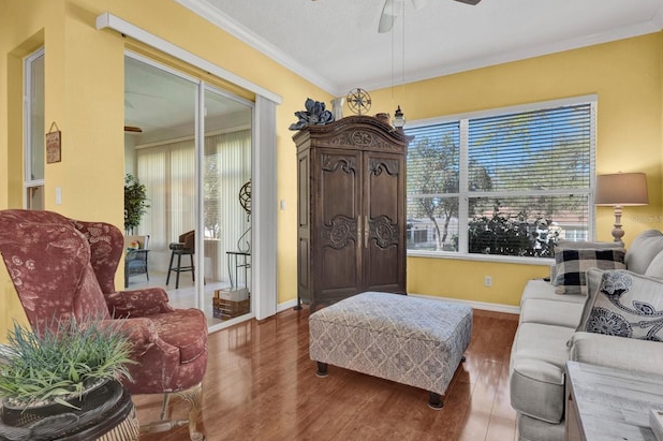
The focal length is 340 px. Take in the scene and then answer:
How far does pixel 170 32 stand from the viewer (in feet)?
8.61

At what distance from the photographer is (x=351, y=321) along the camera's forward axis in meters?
2.15

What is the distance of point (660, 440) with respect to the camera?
68 centimetres

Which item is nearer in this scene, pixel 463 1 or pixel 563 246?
pixel 463 1

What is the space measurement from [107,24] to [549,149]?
4.00 m

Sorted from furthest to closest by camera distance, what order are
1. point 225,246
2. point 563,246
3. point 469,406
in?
point 225,246
point 563,246
point 469,406

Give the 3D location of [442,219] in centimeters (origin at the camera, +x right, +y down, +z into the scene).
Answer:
(136, -1, 417)

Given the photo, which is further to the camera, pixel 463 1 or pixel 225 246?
pixel 225 246

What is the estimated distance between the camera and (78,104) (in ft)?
7.00

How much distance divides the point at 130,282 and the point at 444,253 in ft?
10.7

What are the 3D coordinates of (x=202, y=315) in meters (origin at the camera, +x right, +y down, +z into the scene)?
(-0.76, 0.56, 1.99)

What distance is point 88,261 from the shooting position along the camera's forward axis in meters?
1.44

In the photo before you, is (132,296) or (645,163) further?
(645,163)

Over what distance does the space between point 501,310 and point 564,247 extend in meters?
1.21

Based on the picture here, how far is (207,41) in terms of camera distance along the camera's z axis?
2922 mm

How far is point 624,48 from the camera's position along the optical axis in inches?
125

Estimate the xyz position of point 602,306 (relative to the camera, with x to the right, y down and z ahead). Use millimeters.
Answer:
(996, 316, 1262)

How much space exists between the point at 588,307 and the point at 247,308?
2965 mm

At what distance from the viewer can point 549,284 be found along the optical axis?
2839 millimetres

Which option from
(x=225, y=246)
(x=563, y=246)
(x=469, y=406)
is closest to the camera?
(x=469, y=406)

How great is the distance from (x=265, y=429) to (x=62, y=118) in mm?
2184

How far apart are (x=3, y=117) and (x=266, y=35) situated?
2.28 m

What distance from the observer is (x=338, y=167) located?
11.0ft
